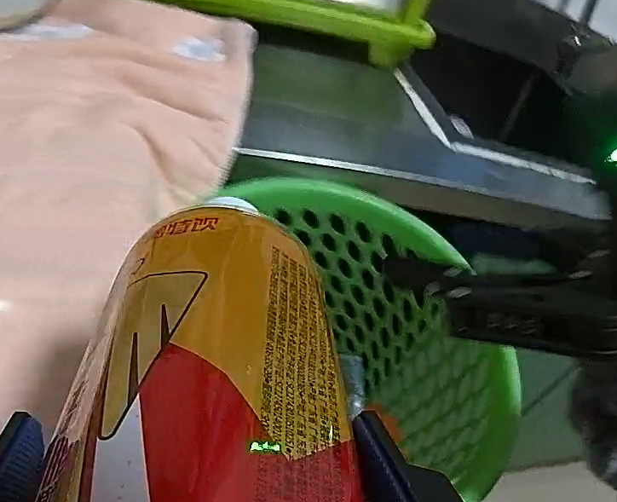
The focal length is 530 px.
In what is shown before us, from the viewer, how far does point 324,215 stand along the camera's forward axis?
1.395 ft

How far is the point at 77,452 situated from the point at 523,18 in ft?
3.34

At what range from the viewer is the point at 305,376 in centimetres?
10.9

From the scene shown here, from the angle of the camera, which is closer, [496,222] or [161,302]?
[161,302]

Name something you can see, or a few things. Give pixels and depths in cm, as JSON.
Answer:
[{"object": "yellow-red can", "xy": [199, 500], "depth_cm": 7.7}]

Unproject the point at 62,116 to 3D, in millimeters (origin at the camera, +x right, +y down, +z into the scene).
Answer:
(-175, -102, 345)

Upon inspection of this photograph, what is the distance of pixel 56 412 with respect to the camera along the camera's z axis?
19.7cm

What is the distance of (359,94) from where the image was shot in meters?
0.53

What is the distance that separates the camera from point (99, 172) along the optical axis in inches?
12.33

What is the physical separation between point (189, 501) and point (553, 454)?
1217 millimetres

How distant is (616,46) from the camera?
2.870 ft

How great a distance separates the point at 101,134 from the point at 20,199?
0.09 m

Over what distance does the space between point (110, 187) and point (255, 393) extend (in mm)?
246

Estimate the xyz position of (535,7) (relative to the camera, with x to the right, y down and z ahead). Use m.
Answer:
(0.448, -0.452, 0.851)

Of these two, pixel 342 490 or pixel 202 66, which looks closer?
pixel 342 490

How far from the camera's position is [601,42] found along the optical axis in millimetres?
801

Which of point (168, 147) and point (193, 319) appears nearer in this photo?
point (193, 319)

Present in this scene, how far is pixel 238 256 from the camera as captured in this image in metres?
0.13
